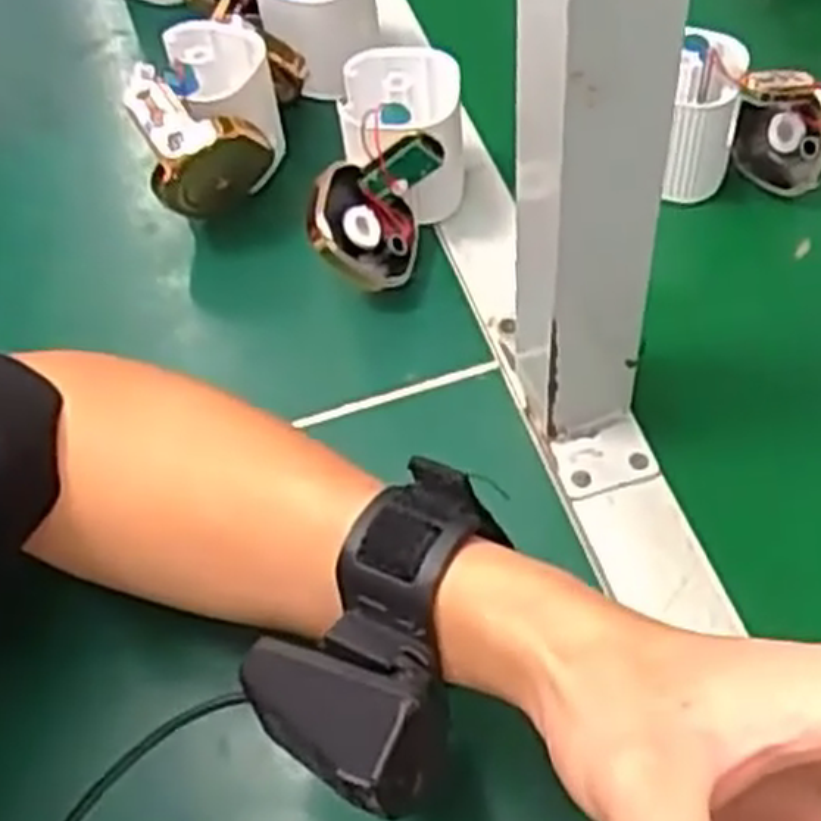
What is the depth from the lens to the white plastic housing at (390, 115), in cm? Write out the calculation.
Opposite edges: (420, 45), (420, 225)
Physical span across the line of sight ≈ 8.4 cm
Apparent span = 225 − 45 = 180 px
Focal length ≈ 1130 px
Depth = focal length × physical span / apparent span = 1130 × 8.4 / 180 = 52.7 cm
